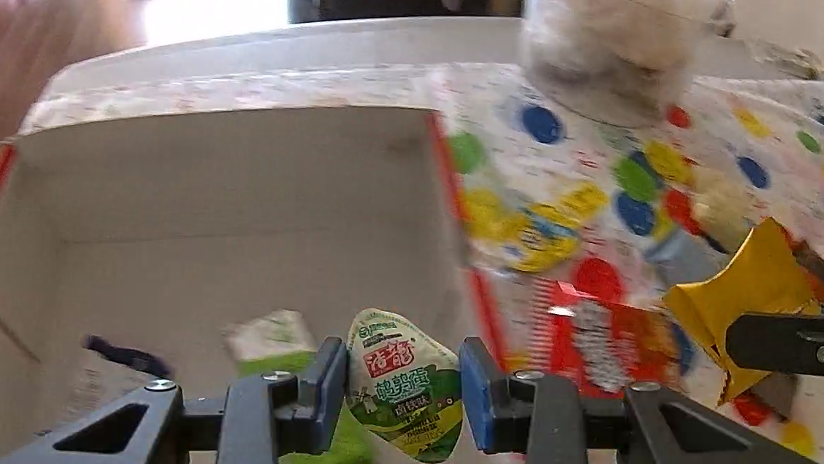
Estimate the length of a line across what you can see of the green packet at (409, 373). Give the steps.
True span ≈ 3.2 cm
Opposite edges: (373, 432), (432, 339)
Apparent span = √((432 - 373)² + (432 - 339)²) = 110 px
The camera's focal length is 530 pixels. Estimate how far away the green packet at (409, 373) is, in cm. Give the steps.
Depth = focal length · true span / apparent span = 530 · 3.2 / 110 = 15.4 cm
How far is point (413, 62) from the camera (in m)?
0.528
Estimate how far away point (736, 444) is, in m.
0.068
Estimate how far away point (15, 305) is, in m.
0.265
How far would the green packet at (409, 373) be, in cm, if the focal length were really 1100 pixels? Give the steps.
Depth = focal length · true span / apparent span = 1100 · 3.2 / 110 = 32.0 cm
